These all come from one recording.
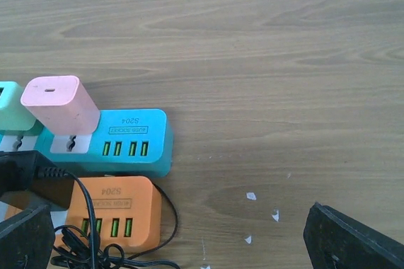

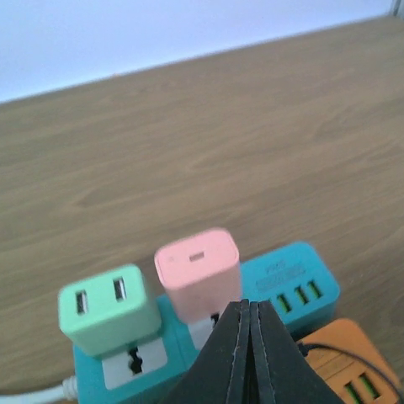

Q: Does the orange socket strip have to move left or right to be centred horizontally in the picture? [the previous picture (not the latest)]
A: Right
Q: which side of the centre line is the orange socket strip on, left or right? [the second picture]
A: Right
